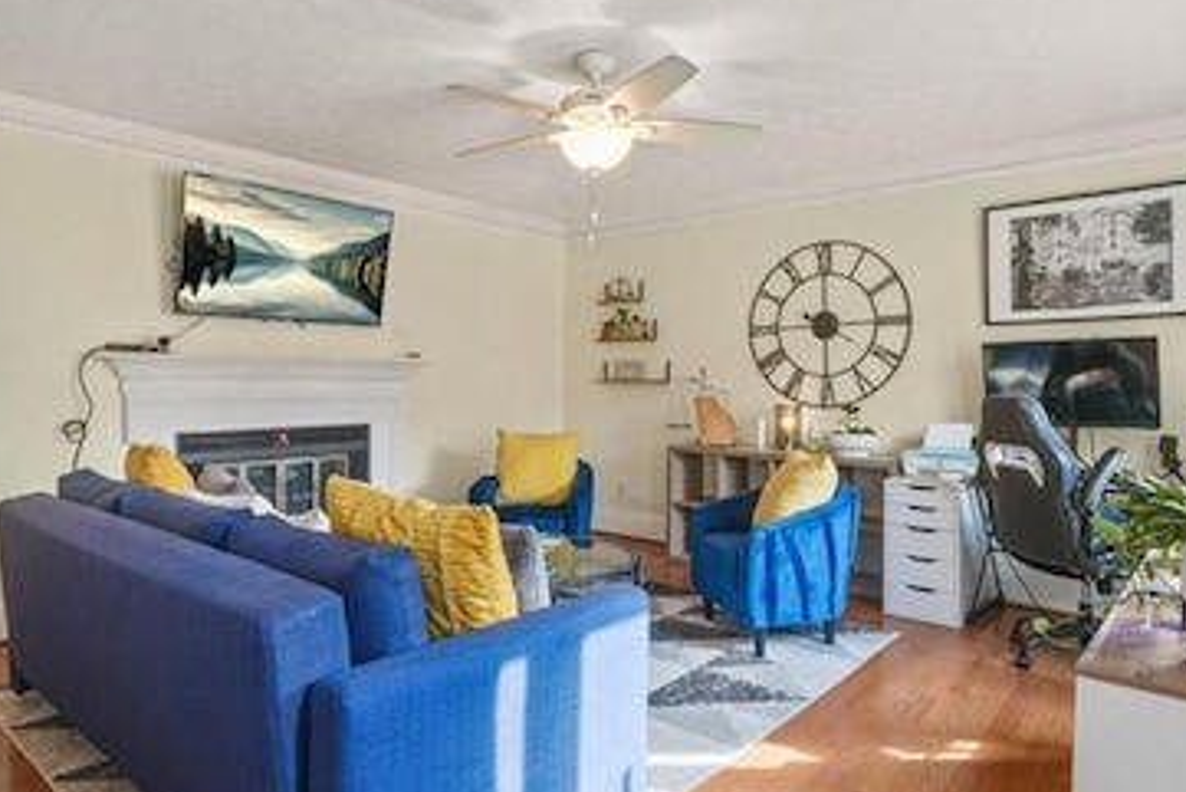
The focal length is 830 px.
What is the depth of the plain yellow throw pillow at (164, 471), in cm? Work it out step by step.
Edges: (123, 460), (194, 478)
True span: about 27.9 cm
Apparent span = sqrt((194 - 123)^2 + (478 - 460)^2) = 73 px
Depth = focal length * true span / apparent span = 830 * 27.9 / 73 = 317.2 cm
